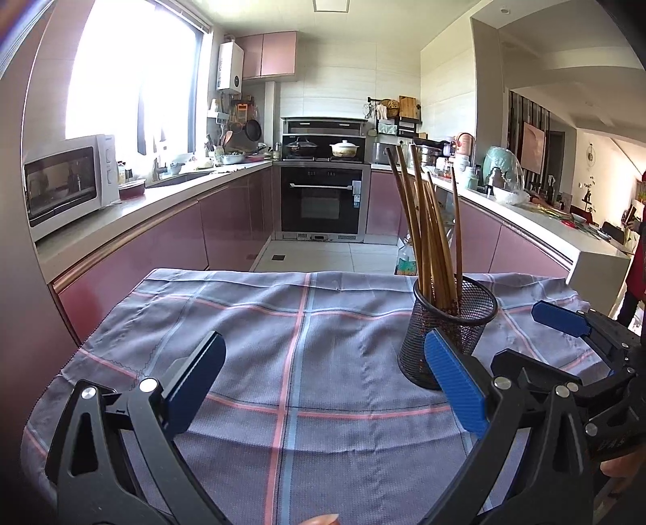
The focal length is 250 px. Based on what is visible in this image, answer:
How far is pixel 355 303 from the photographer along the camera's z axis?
0.353 metres

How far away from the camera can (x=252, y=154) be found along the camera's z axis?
2.161 metres

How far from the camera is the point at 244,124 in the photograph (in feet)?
7.538

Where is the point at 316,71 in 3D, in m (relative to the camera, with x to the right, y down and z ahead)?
(-0.090, -2.120, 2.180)

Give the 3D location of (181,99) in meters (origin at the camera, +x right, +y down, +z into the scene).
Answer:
(-1.222, -1.373, 1.512)

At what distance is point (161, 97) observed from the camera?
1.247 m

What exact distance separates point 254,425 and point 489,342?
305 mm

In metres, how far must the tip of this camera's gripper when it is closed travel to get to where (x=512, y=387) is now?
0.097

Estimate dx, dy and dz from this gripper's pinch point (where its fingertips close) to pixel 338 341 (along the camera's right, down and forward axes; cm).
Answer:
(1.6, 6.1, 15.5)

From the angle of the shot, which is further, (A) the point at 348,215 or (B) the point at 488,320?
(A) the point at 348,215

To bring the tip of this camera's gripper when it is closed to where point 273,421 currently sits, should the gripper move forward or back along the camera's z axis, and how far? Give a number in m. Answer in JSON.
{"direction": "forward", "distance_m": 0.054}

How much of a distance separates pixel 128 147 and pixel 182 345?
154.6 centimetres

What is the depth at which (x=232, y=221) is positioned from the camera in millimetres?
1341

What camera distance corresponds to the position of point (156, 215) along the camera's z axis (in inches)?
25.31

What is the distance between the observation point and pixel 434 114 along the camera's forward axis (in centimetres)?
200.0

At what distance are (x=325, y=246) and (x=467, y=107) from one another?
71.02 inches

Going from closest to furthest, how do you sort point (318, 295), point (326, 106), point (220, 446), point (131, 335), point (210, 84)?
1. point (220, 446)
2. point (131, 335)
3. point (318, 295)
4. point (210, 84)
5. point (326, 106)

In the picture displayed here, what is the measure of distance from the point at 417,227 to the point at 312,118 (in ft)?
8.672

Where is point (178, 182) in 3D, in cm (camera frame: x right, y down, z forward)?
(-91.8, -49.3, 131.1)

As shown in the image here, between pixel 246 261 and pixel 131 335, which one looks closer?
pixel 131 335

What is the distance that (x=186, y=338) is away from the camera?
0.853 feet

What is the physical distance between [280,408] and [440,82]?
2644 millimetres

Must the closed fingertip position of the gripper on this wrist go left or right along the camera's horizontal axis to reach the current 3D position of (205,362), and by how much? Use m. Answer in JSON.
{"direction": "left", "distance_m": 0.049}

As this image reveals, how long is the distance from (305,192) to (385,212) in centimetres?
79.9

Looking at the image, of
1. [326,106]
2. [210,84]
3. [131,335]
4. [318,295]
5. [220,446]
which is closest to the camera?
[220,446]

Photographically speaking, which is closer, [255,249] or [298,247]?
[255,249]

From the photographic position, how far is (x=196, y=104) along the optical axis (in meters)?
1.698
